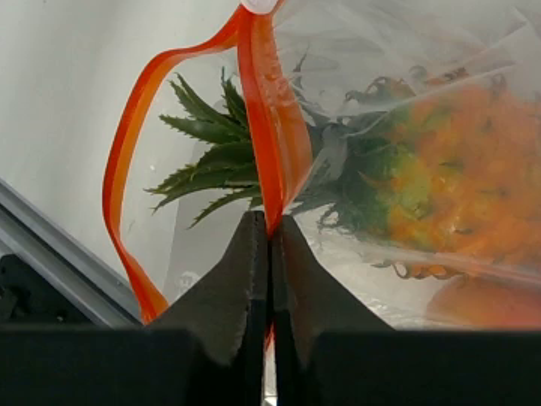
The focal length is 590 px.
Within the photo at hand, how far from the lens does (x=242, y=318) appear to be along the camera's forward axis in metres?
0.085

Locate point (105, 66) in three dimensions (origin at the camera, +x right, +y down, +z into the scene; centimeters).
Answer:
(-14.1, -11.6, 49.6)

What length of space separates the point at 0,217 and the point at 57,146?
0.107 meters

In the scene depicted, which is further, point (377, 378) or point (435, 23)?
point (435, 23)

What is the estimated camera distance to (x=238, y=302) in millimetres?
91

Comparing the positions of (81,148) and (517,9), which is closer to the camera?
(517,9)

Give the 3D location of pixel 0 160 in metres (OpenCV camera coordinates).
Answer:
(-0.262, -0.042, 0.570)

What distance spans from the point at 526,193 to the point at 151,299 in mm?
169

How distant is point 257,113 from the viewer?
0.511 feet

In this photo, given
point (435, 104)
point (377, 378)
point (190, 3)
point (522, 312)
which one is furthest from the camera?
point (190, 3)

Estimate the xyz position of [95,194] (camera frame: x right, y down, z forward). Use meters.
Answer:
(-0.150, -0.008, 0.508)

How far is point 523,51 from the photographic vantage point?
0.327m

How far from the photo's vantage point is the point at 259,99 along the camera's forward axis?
157mm

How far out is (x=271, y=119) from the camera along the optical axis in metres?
0.154

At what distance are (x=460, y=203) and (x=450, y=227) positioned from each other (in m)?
0.011

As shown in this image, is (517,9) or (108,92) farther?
(108,92)

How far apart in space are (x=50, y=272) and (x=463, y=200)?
399mm

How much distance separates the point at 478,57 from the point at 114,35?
30.2cm

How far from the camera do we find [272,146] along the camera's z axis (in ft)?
0.489

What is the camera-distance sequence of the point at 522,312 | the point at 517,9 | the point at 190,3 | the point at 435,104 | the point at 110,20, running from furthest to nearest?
the point at 110,20 → the point at 190,3 → the point at 517,9 → the point at 522,312 → the point at 435,104

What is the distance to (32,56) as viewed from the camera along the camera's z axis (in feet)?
1.778

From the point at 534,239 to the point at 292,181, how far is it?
0.168 m

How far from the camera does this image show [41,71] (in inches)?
21.13
